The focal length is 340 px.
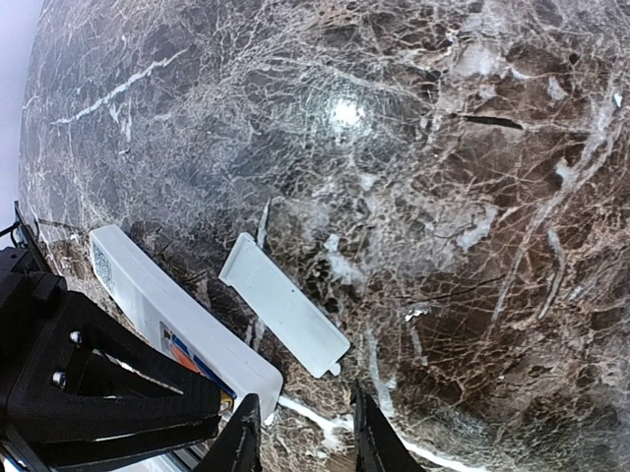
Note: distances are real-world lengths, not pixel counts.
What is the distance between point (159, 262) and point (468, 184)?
0.529 ft

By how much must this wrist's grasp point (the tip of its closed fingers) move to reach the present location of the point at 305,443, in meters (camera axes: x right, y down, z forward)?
(0.000, 0.045, 0.043)

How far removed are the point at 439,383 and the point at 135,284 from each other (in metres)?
0.143

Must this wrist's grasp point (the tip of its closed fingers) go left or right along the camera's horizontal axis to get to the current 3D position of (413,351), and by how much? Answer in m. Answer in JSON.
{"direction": "right", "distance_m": 0.036}

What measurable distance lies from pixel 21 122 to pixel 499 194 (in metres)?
0.693

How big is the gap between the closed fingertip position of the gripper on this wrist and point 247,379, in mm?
39

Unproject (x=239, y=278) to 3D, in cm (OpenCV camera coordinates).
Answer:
(-2.8, 1.8, 14.2)

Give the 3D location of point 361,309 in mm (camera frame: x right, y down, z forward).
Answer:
(19, 25, 113)

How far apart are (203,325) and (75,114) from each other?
0.247 meters

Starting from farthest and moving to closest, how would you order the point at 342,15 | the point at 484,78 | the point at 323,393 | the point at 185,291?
the point at 185,291
the point at 323,393
the point at 342,15
the point at 484,78

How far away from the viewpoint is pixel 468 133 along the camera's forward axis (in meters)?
0.086

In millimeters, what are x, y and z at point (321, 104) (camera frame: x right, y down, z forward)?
(5, -46, 111)

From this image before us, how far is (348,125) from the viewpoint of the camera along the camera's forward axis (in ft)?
0.349

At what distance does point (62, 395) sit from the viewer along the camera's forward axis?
0.088m

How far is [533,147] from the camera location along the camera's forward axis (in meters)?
0.076

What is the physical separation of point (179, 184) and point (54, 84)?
11.99 inches

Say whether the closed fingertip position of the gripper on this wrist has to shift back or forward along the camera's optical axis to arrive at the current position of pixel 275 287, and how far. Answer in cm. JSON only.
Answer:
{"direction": "forward", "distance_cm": 3.8}

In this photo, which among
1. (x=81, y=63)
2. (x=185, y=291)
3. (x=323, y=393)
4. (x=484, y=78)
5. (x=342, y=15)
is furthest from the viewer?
(x=81, y=63)

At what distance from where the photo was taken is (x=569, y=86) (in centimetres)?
6.7

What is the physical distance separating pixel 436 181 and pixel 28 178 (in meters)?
0.569

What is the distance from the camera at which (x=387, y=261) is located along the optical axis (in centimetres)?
10.6

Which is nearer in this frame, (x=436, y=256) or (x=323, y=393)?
(x=436, y=256)

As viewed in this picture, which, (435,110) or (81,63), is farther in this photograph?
(81,63)

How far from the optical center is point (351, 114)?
105 mm

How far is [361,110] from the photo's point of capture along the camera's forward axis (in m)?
0.103

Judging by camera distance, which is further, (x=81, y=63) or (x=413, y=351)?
(x=81, y=63)

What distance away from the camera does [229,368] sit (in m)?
0.126
